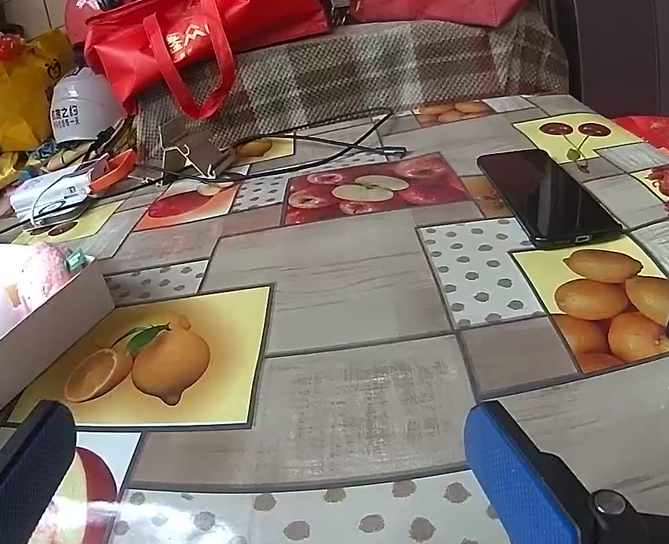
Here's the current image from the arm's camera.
In this photo, does the spot at column 124, row 159 lie less than 10in from the point the shot was taken from? (Y/N) N
Is the spot at column 529, row 383 nearer to the point the photo was taken from than the spot at column 434, row 50? (Y/N) Y
Find the real distance, not the image one, between the spot at column 529, row 383 and the spot at column 575, row 308. About 2.6in
What is the Euclidean distance between the spot at column 154, row 331 and the spot at column 81, row 32? About 31.0in
Verify: the spot at column 154, row 331 has smaller depth from the camera than the spot at column 433, row 216. (Y/N) Y
I want to know how far the spot at column 575, row 308 is from the camera. About 9.5in
Distance of the spot at column 81, row 32 from the lens? About 29.1in
Give the 3D distance separating the spot at column 434, row 50 and the spot at column 433, row 216. About 16.5in
